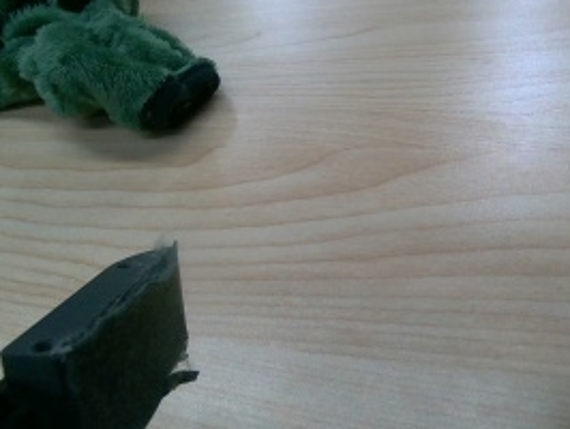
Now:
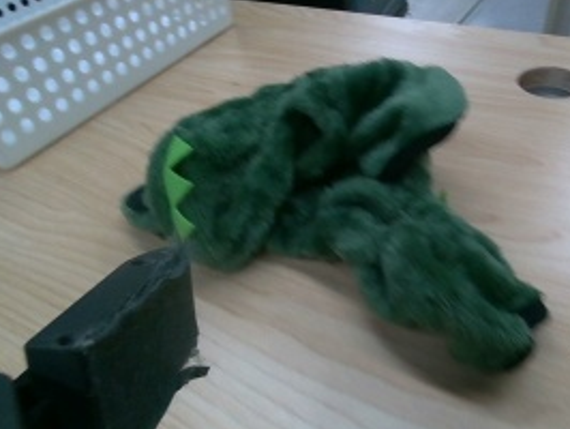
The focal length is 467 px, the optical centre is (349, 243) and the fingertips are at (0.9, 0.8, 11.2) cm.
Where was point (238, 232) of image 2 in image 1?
out of view
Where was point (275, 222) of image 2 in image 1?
out of view
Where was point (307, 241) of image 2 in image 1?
[1, 79]
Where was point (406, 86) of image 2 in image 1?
out of view
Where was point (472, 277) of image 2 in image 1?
[126, 50]
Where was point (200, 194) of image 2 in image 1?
out of view
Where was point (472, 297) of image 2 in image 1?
[126, 65]
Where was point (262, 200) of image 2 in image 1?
out of view
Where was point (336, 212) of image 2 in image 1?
[17, 41]
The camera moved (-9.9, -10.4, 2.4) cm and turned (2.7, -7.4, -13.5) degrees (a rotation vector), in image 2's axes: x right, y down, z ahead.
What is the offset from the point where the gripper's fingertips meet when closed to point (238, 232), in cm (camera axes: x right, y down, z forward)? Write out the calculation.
In image 1: out of view, so can't triangulate
Depth by eye ≈ 22.9 cm
Right of the camera = (x − centre x) × depth ÷ focal length = (238 − 349) × 22.9 ÷ 467 = -5.4 cm
Down from the camera = (y − centre y) × depth ÷ focal length = (232 − 243) × 22.9 ÷ 467 = -0.5 cm
From the fingertips = (right, down, depth) − fingertips = (-5.4, -0.5, 22.9) − (0.9, 0.8, 11.2) = (-6.3, -1.3, 11.7) cm
Between the fingers? no
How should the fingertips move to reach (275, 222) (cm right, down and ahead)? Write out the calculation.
In image 1: out of view, so can't triangulate
Depth by eye ≈ 24.0 cm
Right of the camera = (x − centre x) × depth ÷ focal length = (275 − 349) × 24.0 ÷ 467 = -3.8 cm
Down from the camera = (y − centre y) × depth ÷ focal length = (222 − 243) × 24.0 ÷ 467 = -1.1 cm
From the fingertips = (right, down, depth) − fingertips = (-3.8, -1.1, 24.0) − (0.9, 0.8, 11.2) = (-4.7, -1.9, 12.8) cm
Between the fingers? no
